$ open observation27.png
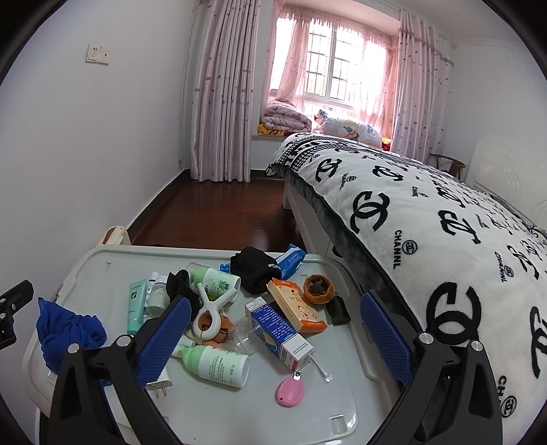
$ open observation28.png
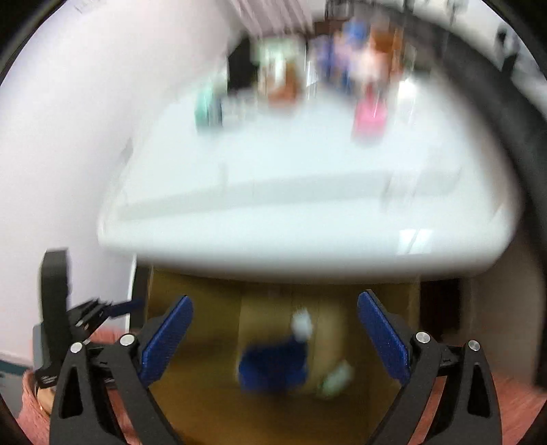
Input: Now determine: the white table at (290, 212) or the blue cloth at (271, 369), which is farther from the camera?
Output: The blue cloth
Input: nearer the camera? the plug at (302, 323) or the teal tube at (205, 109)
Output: The teal tube
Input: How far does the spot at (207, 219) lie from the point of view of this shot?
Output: 21.1 cm
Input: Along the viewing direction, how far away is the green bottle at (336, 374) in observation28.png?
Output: 38.0 cm
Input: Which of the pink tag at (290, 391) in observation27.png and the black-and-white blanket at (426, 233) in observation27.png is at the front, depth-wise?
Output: The pink tag
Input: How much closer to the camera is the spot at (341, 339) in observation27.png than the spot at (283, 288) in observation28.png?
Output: 19.3 cm
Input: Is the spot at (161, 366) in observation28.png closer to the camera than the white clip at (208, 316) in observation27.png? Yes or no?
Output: Yes
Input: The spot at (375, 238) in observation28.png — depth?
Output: 14.7 cm
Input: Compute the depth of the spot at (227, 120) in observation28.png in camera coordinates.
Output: 26.9 cm
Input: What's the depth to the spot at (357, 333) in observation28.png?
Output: 40.2 cm
